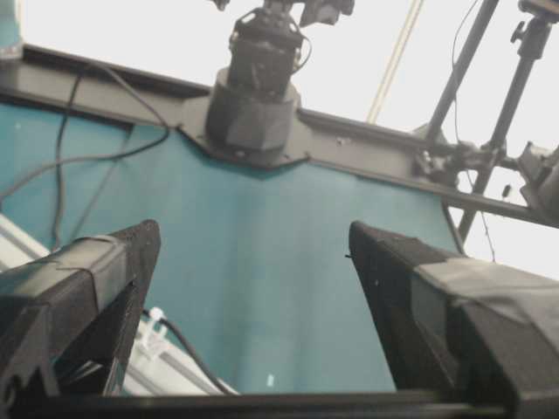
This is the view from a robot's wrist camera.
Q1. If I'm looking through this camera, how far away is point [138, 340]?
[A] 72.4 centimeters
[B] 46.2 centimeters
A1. B

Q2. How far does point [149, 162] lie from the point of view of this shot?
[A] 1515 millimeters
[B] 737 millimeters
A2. B

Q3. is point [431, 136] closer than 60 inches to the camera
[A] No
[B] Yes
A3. B

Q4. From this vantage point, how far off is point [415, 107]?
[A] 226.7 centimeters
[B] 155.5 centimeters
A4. B

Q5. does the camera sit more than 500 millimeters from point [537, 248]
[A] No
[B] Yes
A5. B

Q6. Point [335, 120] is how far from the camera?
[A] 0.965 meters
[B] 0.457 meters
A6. A

